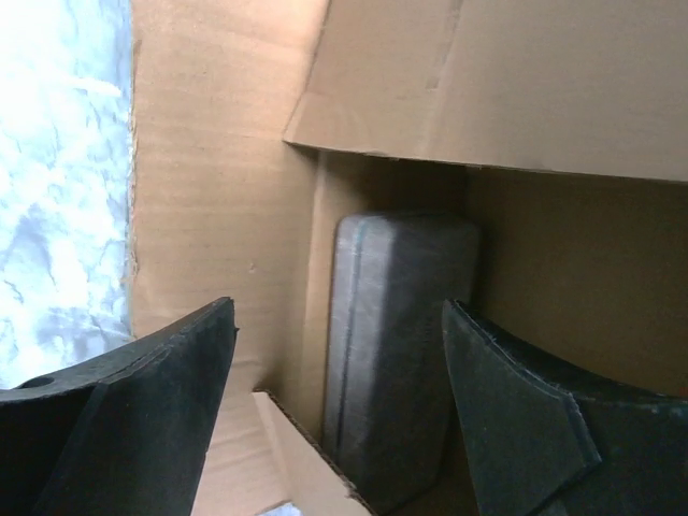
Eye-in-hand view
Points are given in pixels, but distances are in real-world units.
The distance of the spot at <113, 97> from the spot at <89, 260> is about 0.060 metres.
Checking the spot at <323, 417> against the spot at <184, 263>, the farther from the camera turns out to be the spot at <323, 417>.
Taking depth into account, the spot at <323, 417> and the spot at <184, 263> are 0.114 metres apart.
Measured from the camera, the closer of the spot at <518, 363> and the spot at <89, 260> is the spot at <518, 363>.
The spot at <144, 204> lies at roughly 0.161 metres from the camera.
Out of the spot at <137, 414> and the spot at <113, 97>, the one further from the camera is the spot at <113, 97>.
